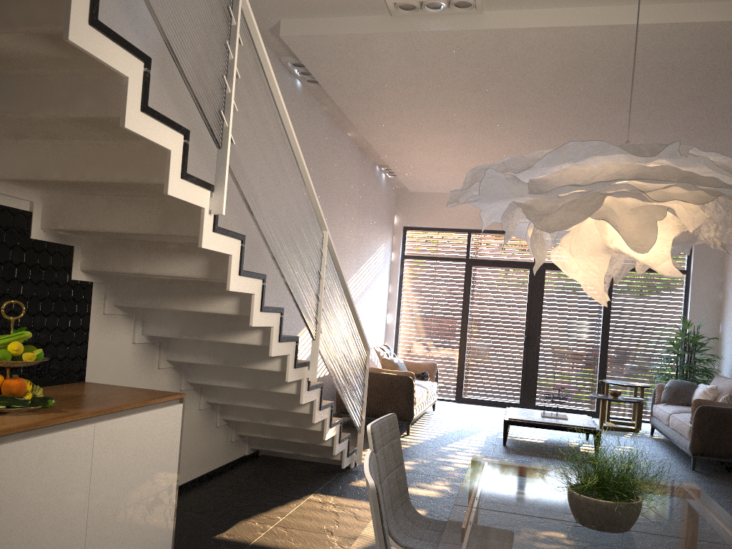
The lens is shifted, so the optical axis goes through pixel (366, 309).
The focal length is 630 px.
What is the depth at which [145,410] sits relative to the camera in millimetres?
2927

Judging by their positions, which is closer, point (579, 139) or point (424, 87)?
point (424, 87)

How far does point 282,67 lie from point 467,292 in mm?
5805

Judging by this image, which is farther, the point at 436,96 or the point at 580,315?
the point at 580,315

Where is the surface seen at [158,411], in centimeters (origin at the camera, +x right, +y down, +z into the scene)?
(-98, 48, 299)

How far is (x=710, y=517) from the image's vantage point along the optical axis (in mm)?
2324

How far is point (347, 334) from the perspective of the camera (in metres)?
4.88

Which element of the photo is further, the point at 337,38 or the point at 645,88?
the point at 645,88

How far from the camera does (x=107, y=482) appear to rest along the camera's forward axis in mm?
2655

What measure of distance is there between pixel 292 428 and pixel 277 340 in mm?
1692

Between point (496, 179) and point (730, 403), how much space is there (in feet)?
19.7

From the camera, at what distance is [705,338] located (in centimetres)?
961

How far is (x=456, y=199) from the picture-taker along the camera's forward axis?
215cm

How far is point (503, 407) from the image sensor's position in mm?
10402

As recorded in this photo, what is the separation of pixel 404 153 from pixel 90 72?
6037 mm

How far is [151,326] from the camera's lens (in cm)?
381

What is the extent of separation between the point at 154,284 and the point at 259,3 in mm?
2390

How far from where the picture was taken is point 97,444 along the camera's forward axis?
2.57 meters

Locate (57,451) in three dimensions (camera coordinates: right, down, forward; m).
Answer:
(-1.15, 0.53, 2.35)

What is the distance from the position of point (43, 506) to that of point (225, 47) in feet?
6.40

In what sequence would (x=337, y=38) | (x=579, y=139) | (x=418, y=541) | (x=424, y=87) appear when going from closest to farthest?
(x=418, y=541) < (x=337, y=38) < (x=424, y=87) < (x=579, y=139)

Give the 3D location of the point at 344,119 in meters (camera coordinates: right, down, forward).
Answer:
(-0.24, -2.16, 7.20)

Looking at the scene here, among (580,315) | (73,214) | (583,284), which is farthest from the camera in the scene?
(580,315)
